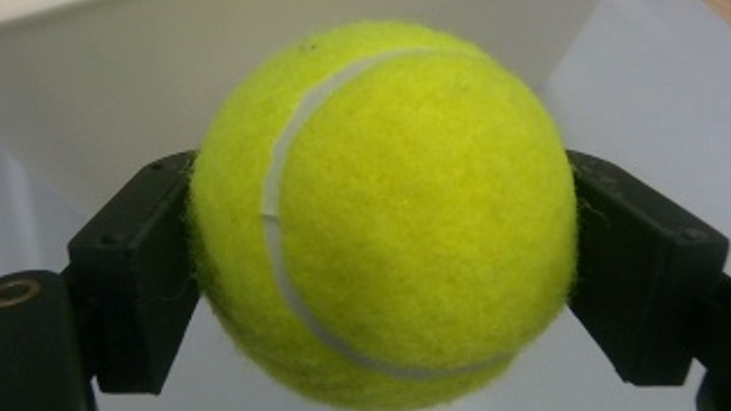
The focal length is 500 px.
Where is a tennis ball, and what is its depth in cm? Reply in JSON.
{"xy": [383, 204], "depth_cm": 7.0}
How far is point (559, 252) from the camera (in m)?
0.081
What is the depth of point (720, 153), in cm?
25.4
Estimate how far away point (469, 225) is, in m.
0.071
